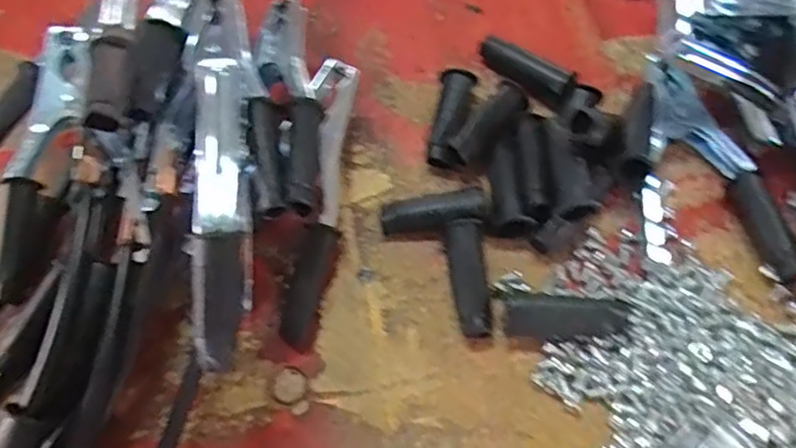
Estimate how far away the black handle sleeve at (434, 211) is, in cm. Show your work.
Opposite edges: (379, 221), (489, 204)
Actual size ≈ 6.3 cm
Size in the image = √((489 − 379)² + (221 − 204)²) = 111 px
Focal length ≈ 650 px
Depth = focal length × actual size / size in the image = 650 × 6.3 / 111 = 36.9 cm
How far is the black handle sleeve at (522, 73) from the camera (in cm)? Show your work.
Opposite edges: (479, 49), (571, 94)
Actual size ≈ 6.5 cm
Size in the image = √((571 − 479)² + (94 − 49)²) = 102 px
Depth = focal length × actual size / size in the image = 650 × 6.5 / 102 = 41.4 cm
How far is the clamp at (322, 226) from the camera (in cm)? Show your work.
Opposite edges: (336, 61), (301, 351)
Actual size ≈ 16.5 cm
Size in the image = √((336 − 301)² + (351 − 61)²) = 292 px
Depth = focal length × actual size / size in the image = 650 × 16.5 / 292 = 36.7 cm
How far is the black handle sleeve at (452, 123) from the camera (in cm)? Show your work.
Opposite edges: (460, 69), (441, 168)
Actual size ≈ 6.2 cm
Size in the image = √((460 − 441)² + (168 − 69)²) = 101 px
Depth = focal length × actual size / size in the image = 650 × 6.2 / 101 = 39.9 cm
